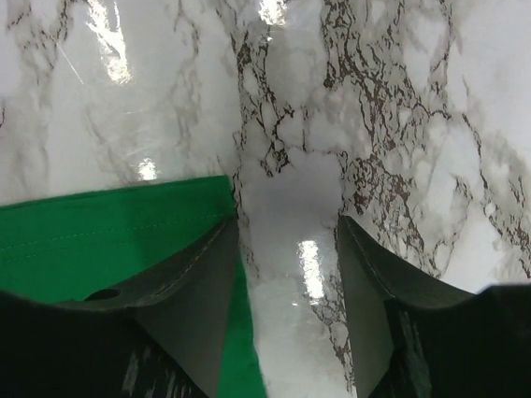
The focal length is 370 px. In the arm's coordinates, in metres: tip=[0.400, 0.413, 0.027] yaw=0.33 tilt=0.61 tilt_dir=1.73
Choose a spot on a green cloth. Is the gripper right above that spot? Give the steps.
Green cloth: at (71, 246)
Going straight down, the gripper lands at: (285, 218)
Error right in the image ≈ -0.087 m
Error up in the image ≈ -0.007 m
Image right, in the arm's axes = (cos(yaw), sin(yaw)) = (cos(0.33), sin(0.33)) = (0.946, 0.324)
Image up, in the arm's axes = (-sin(yaw), cos(yaw)) = (-0.324, 0.946)
Move = error right * image right + error up * image up = -0.087 * (0.946, 0.324) + (-0.007) * (-0.324, 0.946) = (-0.080, -0.035) m
Goal = tip + move = (0.400, 0.413) + (-0.080, -0.035) = (0.320, 0.378) m
Distance to move = sqrt((-0.080)^2 + (-0.035)^2) = 0.087 m
Lined up (within 0.02 m)? 0.087 >= 0.02, so no
